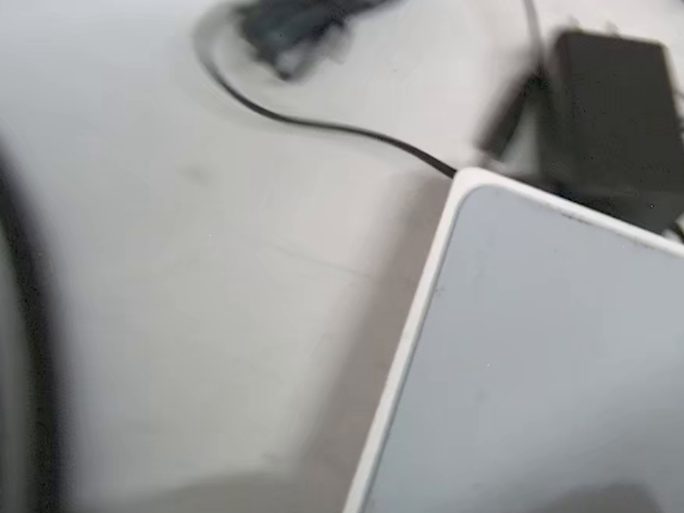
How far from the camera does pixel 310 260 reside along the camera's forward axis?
0.131 metres

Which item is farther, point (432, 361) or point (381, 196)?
point (381, 196)

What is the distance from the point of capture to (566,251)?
4.21 inches

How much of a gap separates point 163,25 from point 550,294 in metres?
0.123

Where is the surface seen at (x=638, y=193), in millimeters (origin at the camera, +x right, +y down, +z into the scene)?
(68, -14, 108)

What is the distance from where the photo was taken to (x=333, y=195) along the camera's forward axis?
138mm

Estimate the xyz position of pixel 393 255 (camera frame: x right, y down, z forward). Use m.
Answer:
(0.013, 0.000, 0.131)

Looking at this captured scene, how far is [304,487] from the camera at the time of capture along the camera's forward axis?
11.3cm

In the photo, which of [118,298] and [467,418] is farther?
[118,298]

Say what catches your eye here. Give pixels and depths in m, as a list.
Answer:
- white switch (541, 370): 0.098 m

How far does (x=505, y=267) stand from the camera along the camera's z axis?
10.7cm

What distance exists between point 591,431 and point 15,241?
0.403 ft

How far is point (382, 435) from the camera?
0.097 m

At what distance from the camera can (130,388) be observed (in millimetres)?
123

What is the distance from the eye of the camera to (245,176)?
0.460 feet

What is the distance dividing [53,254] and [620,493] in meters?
0.126

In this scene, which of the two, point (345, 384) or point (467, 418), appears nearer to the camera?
point (467, 418)

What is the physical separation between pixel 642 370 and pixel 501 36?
0.353 feet
